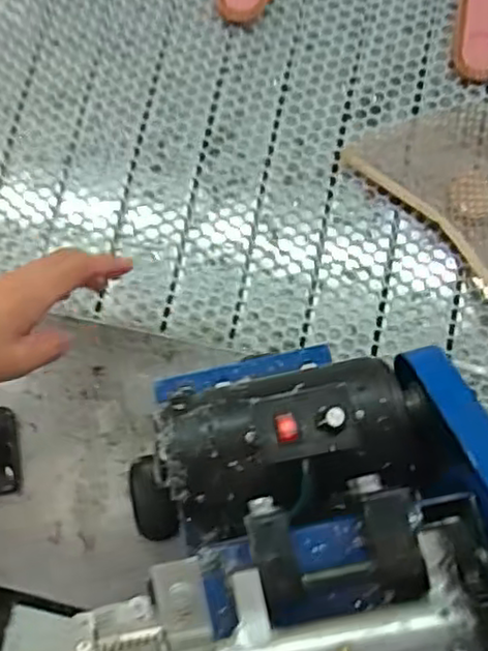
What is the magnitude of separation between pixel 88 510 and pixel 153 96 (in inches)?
16.63

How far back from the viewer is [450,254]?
0.697 metres

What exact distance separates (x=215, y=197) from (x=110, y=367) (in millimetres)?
207

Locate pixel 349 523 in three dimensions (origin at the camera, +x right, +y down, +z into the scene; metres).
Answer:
(0.060, 0.115, 0.409)

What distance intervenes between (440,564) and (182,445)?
0.569ft

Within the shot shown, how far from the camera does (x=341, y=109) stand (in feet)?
2.430

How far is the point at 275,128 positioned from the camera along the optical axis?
73.0cm

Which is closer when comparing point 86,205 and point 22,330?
point 22,330

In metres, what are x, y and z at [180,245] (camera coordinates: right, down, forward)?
(-0.064, -0.076, 0.692)

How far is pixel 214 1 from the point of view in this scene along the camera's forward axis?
0.766 meters

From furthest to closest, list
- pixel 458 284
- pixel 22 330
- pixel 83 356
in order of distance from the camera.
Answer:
pixel 458 284
pixel 83 356
pixel 22 330

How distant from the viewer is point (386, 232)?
0.706 metres

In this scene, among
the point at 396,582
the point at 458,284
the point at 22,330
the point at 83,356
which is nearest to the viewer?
the point at 396,582

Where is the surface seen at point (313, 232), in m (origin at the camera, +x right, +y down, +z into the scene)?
(0.065, -0.088, 0.704)

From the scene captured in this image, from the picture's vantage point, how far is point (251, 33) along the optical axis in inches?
29.74

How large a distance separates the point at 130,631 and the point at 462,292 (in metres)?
0.450

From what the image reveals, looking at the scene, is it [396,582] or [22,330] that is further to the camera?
[22,330]

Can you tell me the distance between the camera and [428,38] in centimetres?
76.6

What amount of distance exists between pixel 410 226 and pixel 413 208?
1.7cm

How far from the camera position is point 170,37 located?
0.753 m

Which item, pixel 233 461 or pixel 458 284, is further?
pixel 458 284

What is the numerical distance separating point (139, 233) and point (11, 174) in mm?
150

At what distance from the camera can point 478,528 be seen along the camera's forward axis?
40.5 centimetres
